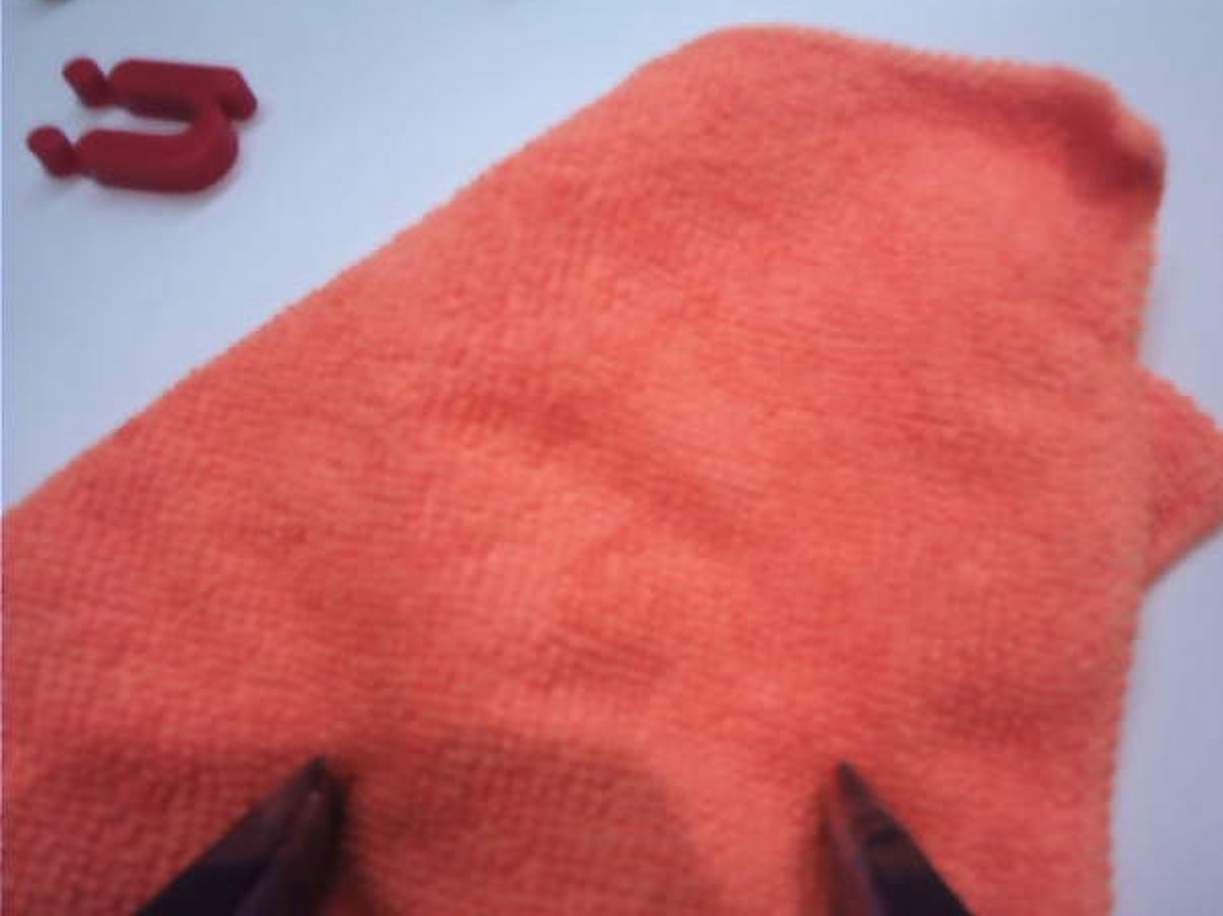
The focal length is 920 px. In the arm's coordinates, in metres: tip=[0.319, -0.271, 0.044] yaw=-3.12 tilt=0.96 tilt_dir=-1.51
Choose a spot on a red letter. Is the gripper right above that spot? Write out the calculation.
Red letter: at (163, 161)
Where the gripper would land: (577, 800)
Error right in the image ≈ -0.069 m
Error up in the image ≈ 0.089 m
Image right, in the arm's axes = (cos(yaw), sin(yaw)) = (cos(-3.12), sin(-3.12)) = (-1.000, -0.022)
Image up, in the arm's axes = (-sin(yaw), cos(yaw)) = (0.022, -1.000)
Move = error right × image right + error up × image up = -0.069 × (-1.000, -0.022) + 0.089 × (0.022, -1.000) = (0.071, -0.087) m
Goal = tip + move = (0.319, -0.271) + (0.071, -0.087) = (0.390, -0.358) m
Length of the move = √(0.071² + (-0.087)²) = 0.112 m
Lined up (within 0.02 m)? 0.112 ≥ 0.02, so no
